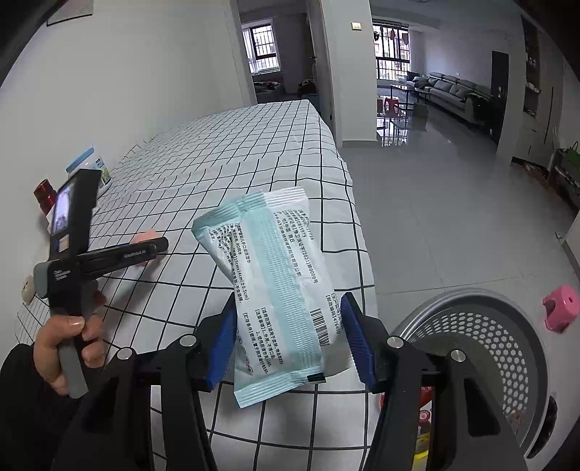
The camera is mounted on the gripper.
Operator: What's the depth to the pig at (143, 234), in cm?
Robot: About 25.2 centimeters
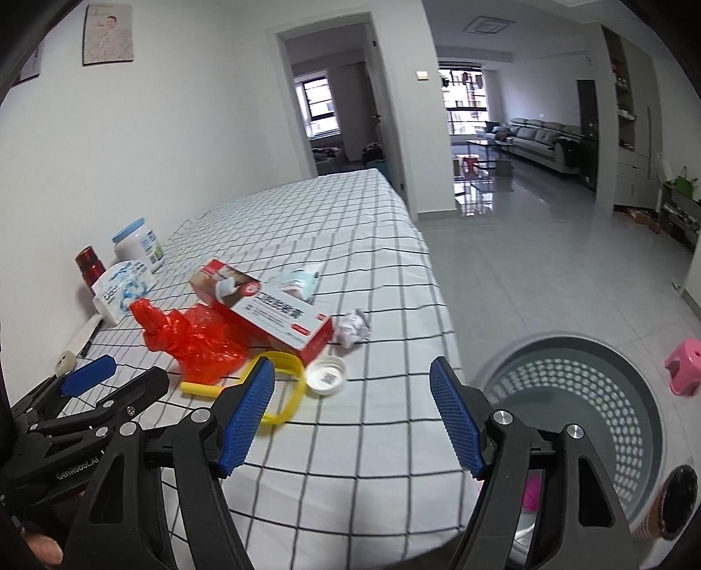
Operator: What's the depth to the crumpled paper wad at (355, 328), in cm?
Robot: About 27.2 centimeters
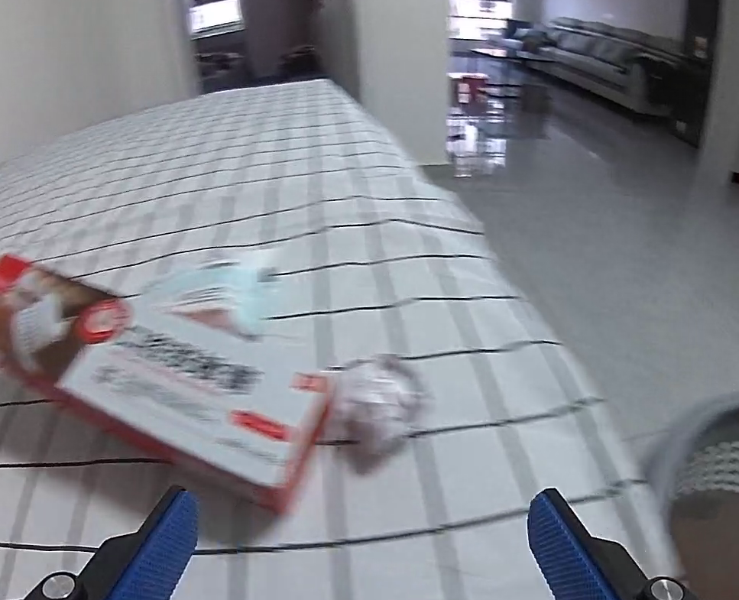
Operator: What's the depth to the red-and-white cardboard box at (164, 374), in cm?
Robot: About 16.9 centimeters
